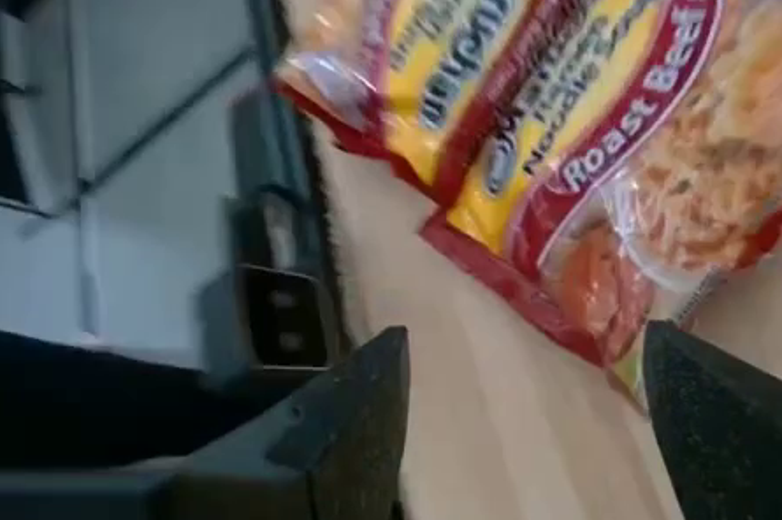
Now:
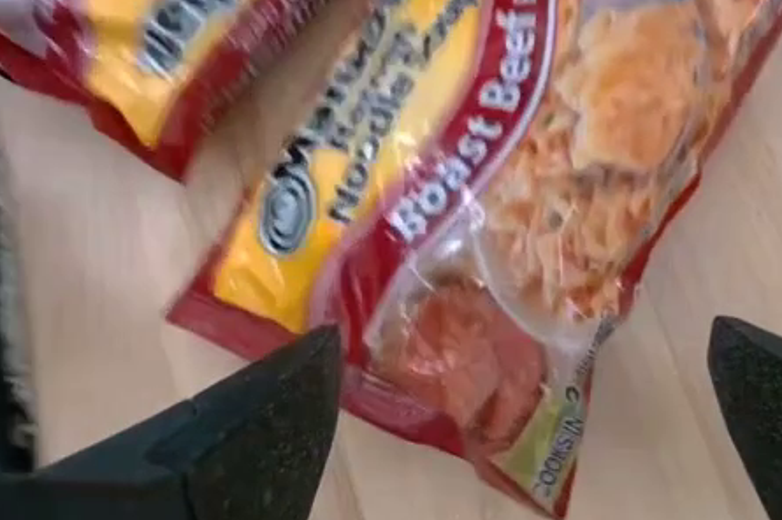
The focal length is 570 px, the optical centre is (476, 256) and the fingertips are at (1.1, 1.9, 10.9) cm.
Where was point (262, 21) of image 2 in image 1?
[502, 76]
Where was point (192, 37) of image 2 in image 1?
[454, 100]
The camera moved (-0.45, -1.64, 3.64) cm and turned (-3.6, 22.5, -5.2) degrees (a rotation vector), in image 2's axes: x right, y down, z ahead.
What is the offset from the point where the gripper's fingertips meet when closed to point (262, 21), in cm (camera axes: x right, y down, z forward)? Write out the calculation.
In image 1: (502, 76)
Lens distortion: small, but the point shifts too little to triangulate reliably
Estimated depth: about 14.8 cm
Right of the camera = (x - centre x) * depth / focal length = (262 - 476) * 14.8 / 570 = -5.6 cm
Down from the camera = (y - centre y) * depth / focal length = (21 - 256) * 14.8 / 570 = -6.1 cm
From the fingertips = (right, down, depth) - fingertips = (-5.6, -6.1, 14.8) - (1.1, 1.9, 10.9) = (-6.7, -8.0, 3.9) cm
Would the fingertips close on that exact spot? no
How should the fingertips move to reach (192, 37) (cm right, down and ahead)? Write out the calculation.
In image 1: (454, 100)
Lens distortion: small, but the point shifts too little to triangulate reliably
Estimated depth: about 14.7 cm
Right of the camera = (x - centre x) * depth / focal length = (192 - 476) * 14.7 / 570 = -7.3 cm
Down from the camera = (y - centre y) * depth / focal length = (37 - 256) * 14.7 / 570 = -5.6 cm
From the fingertips = (right, down, depth) - fingertips = (-7.3, -5.6, 14.7) - (1.1, 1.9, 10.9) = (-8.4, -7.5, 3.8) cm
Would the fingertips close on that exact spot? no
